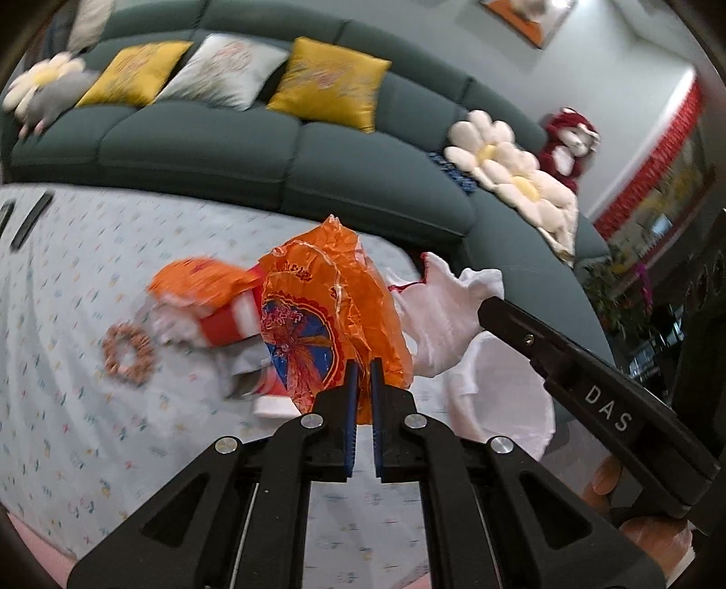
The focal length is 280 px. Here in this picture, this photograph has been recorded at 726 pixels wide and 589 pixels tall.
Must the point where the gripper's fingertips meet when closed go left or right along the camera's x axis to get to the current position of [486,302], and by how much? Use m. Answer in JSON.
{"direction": "right", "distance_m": 0.064}

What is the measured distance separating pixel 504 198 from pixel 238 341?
1.306 metres

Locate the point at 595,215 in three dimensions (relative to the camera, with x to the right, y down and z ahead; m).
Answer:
(1.541, -0.525, 1.329)

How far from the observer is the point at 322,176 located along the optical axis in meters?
0.788

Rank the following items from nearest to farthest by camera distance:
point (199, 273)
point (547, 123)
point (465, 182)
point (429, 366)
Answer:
1. point (429, 366)
2. point (199, 273)
3. point (465, 182)
4. point (547, 123)

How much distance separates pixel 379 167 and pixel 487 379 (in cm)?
72.6

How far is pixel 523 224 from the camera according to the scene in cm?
108.9

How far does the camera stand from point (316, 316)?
0.431 ft

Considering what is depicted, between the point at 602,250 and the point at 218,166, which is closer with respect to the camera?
the point at 218,166

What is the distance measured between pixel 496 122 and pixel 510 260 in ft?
3.145

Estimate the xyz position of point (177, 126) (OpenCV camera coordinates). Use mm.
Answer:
(-601, -543, 628)

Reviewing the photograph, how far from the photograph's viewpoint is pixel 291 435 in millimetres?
73

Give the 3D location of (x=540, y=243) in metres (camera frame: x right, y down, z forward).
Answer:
(0.781, -0.225, 1.046)

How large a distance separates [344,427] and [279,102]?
3.876ft

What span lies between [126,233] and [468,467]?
0.507 metres

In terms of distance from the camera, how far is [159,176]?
641 millimetres

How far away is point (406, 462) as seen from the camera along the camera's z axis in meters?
0.067

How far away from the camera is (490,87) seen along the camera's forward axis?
119.3cm

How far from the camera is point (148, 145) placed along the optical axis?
1.888 feet

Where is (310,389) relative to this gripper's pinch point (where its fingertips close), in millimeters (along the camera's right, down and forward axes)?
(-28, 15, 8)

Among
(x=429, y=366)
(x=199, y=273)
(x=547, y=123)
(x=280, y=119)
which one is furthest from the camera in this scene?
(x=547, y=123)

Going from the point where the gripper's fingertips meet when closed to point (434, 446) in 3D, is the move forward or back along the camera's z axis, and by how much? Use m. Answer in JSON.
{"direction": "back", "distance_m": 0.063}

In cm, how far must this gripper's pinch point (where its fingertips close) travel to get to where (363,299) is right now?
3.3

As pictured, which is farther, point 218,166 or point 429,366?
point 218,166

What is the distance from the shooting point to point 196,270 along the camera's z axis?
0.271 m

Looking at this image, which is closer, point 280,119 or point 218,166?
point 218,166

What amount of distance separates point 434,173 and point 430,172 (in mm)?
27
